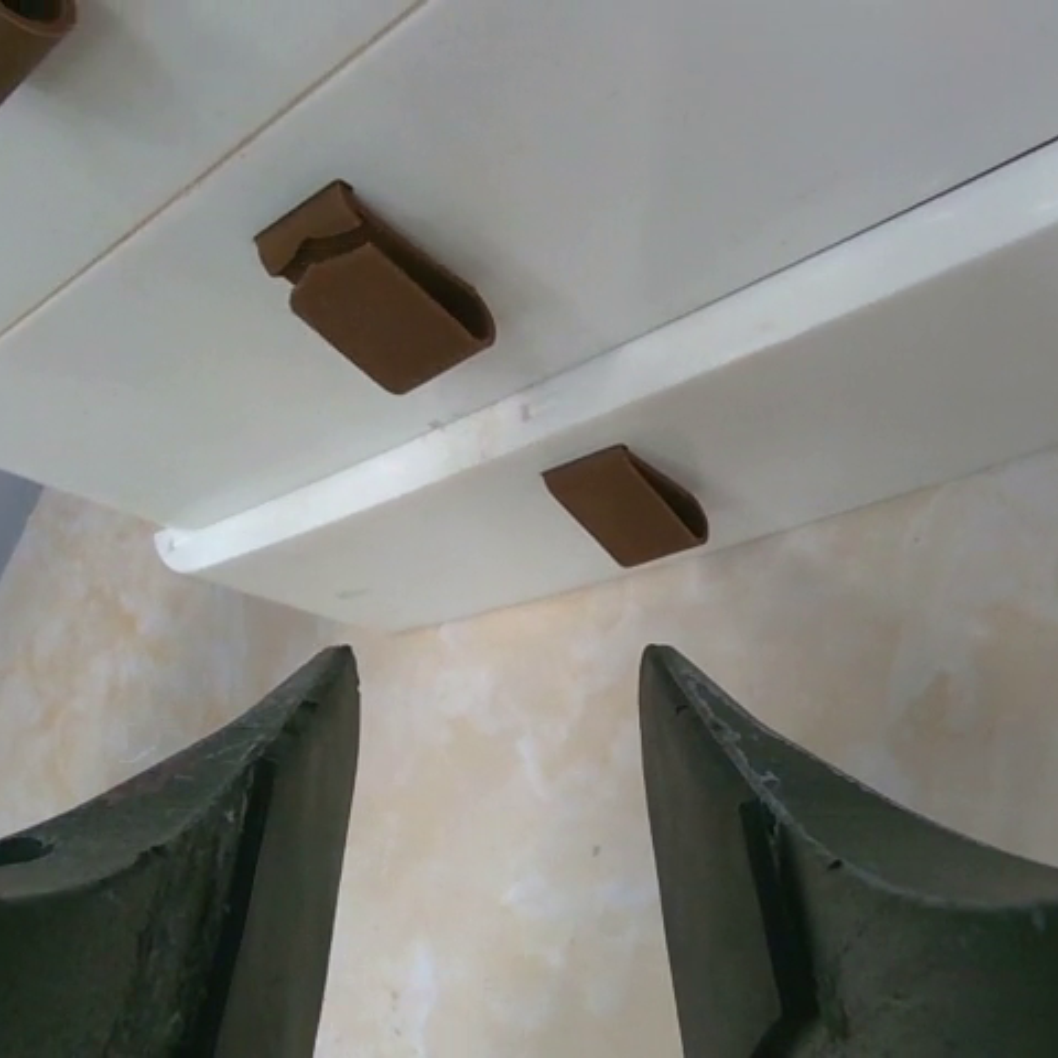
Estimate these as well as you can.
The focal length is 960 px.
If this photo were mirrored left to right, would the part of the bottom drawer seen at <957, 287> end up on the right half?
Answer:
no
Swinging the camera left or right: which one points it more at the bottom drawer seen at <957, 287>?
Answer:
right
